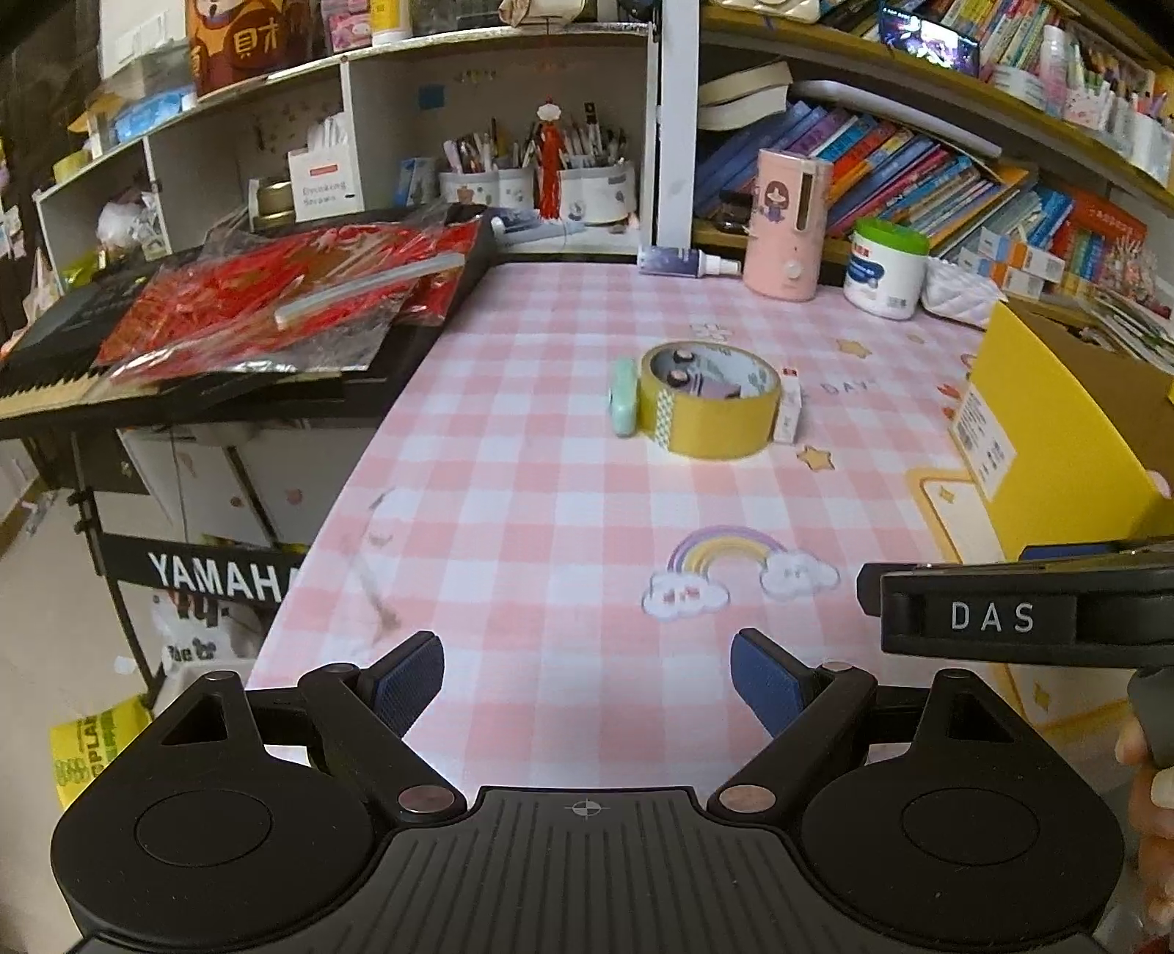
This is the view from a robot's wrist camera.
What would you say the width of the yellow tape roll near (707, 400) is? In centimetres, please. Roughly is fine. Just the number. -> 9
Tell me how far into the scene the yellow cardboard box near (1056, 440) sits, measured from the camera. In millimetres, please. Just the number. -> 226
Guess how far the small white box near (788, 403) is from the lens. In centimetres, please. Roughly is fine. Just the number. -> 33
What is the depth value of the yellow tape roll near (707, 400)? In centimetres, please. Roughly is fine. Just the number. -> 31
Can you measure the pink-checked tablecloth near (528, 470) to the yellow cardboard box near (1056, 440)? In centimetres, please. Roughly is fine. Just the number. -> 32
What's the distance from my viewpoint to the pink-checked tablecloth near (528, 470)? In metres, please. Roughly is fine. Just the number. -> 0.33
